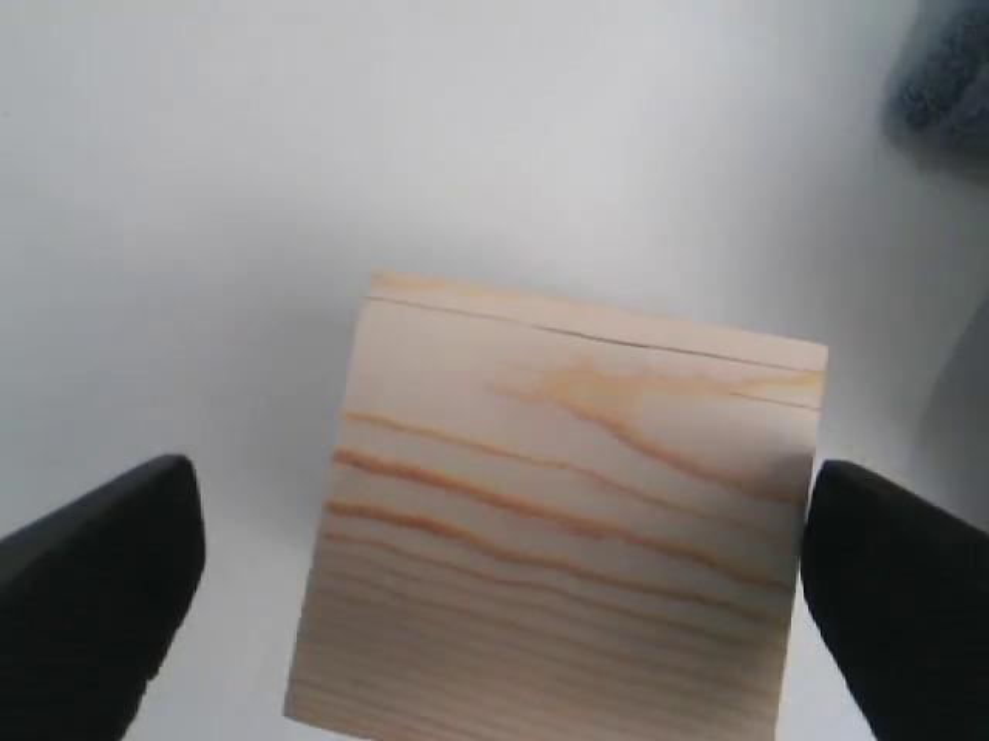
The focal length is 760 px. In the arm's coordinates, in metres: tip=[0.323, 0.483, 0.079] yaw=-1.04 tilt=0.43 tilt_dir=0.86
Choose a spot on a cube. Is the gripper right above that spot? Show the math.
Cube: at (572, 510)
Where the gripper would land: (503, 553)
Error right in the image ~ 0.011 m
Error up in the image ~ 0.007 m
Image right, in the arm's axes = (cos(yaw), sin(yaw)) = (cos(-1.04), sin(-1.04)) = (0.506, -0.862)
Image up, in the arm's axes = (-sin(yaw), cos(yaw)) = (0.862, 0.506)
Move = error right * image right + error up * image up = 0.011 * (0.506, -0.862) + 0.007 * (0.862, 0.506) = (0.012, -0.006) m
Target = tip + move = (0.323, 0.483) + (0.012, -0.006) = (0.335, 0.477) m
Distance to move = sqrt(0.012**2 + (-0.006)**2) = 0.013 m
Lined up (within 0.02 m)? 0.013 < 0.02, so yes
